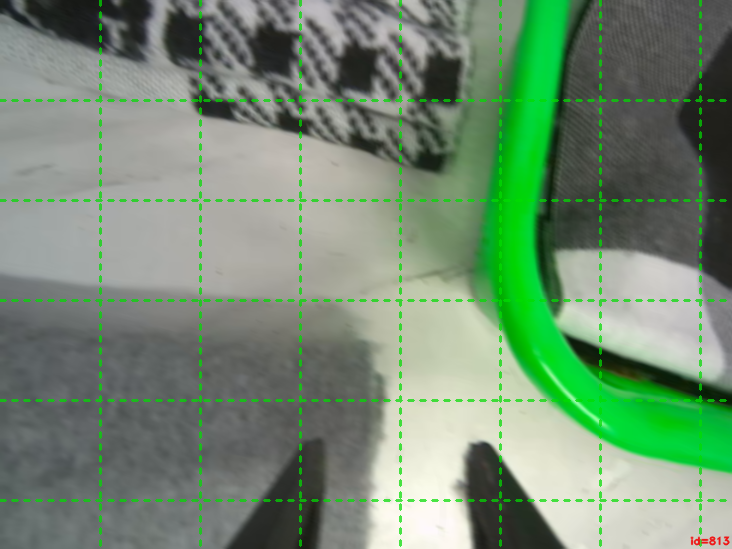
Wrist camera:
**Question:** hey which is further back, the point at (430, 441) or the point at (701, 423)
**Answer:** the point at (430, 441)

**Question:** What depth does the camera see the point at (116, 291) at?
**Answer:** 17.9 cm

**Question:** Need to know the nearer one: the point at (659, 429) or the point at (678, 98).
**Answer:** the point at (659, 429)

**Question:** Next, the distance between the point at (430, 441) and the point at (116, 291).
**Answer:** 17.6 cm

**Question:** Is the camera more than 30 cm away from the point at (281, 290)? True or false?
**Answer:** false

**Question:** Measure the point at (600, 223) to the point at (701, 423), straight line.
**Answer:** 8.7 cm

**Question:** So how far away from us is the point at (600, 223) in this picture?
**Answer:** 15.4 cm

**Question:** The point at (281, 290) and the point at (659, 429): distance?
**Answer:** 17.4 cm

